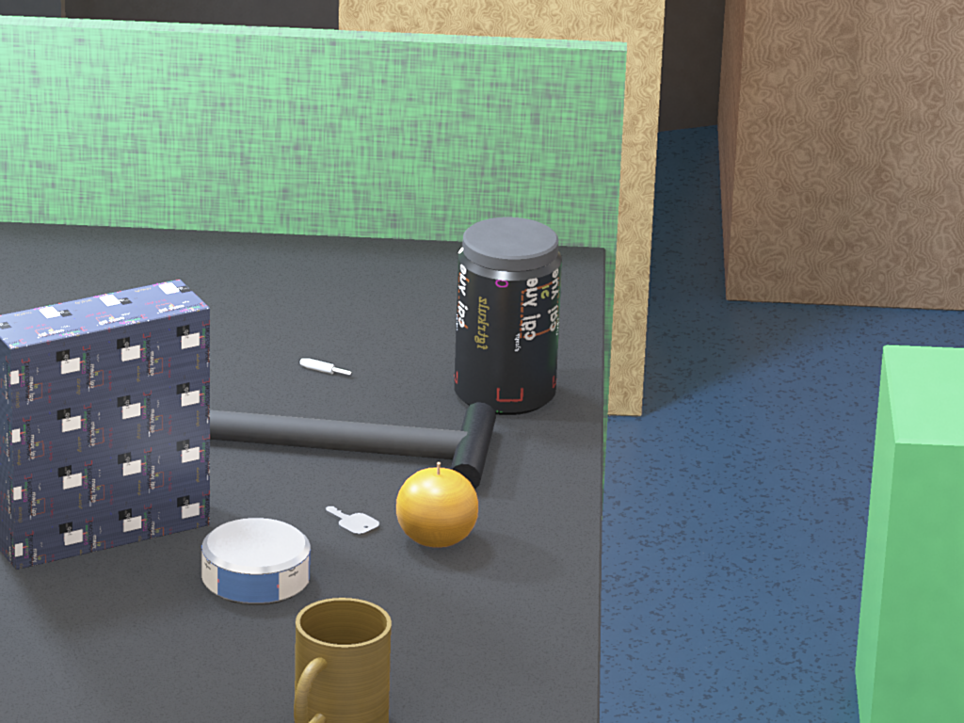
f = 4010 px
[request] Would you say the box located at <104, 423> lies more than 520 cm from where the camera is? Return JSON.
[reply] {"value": false}
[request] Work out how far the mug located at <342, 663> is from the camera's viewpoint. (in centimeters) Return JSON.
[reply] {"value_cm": 292}
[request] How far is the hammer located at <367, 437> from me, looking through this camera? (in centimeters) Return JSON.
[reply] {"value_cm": 334}
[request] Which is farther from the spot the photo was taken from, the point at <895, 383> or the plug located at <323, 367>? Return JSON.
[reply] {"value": "point at <895, 383>"}
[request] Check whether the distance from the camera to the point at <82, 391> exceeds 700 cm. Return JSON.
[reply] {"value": false}
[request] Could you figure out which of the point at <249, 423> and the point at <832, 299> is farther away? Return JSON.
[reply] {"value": "point at <832, 299>"}
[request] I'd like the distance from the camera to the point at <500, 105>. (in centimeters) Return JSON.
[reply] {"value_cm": 367}
